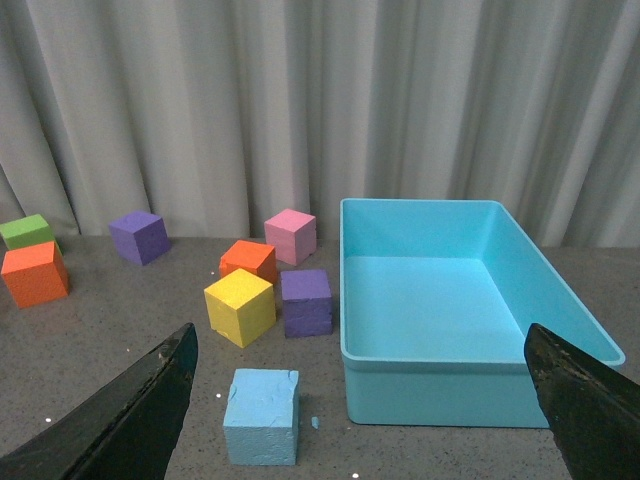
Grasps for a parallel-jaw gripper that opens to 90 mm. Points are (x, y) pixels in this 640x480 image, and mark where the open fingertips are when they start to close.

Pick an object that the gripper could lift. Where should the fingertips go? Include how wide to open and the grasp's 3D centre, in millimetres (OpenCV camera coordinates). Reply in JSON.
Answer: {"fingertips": [[220, 417], [308, 418]], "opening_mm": 81, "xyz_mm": [-52, 161, 368]}

